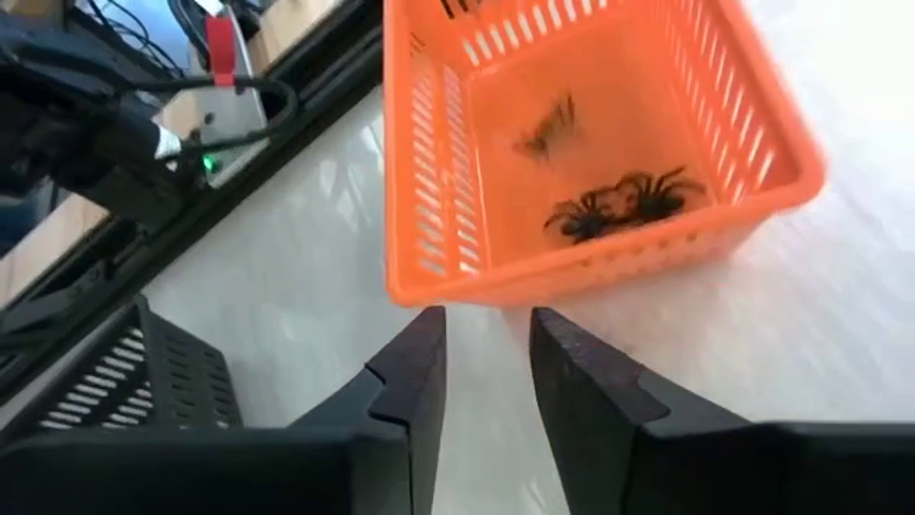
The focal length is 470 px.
Question: sideways move needed to align with the orange basket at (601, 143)?
Answer: right: 4.8 cm

Question: The orange basket — how far ahead of the fingertips along the approach axis?
Answer: 9.4 cm

